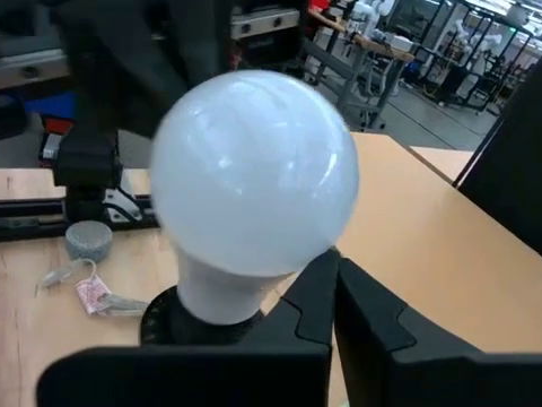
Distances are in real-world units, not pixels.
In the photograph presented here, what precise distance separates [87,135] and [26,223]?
0.162 m

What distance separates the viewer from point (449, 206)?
1.129 meters

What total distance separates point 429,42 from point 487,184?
5.355 metres

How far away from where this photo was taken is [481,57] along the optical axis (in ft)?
18.036

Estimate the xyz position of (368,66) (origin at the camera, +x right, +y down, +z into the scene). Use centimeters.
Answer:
(98.1, -137.3, 358.6)

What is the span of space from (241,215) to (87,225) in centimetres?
55.2

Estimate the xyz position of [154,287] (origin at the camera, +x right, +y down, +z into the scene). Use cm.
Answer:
(-17.5, 12.7, 56.4)

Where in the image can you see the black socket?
[166,326]

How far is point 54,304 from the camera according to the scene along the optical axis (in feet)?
1.626

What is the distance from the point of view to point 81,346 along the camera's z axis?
0.463 metres

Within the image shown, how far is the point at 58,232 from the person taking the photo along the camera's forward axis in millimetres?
581

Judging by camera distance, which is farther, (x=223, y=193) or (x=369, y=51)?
(x=369, y=51)

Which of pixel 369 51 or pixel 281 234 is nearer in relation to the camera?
pixel 281 234

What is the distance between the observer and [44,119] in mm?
1919

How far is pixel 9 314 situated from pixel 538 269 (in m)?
1.204

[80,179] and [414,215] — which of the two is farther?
[414,215]

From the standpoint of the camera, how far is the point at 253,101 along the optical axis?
9.8 cm

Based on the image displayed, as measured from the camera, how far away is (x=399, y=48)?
3.315 metres
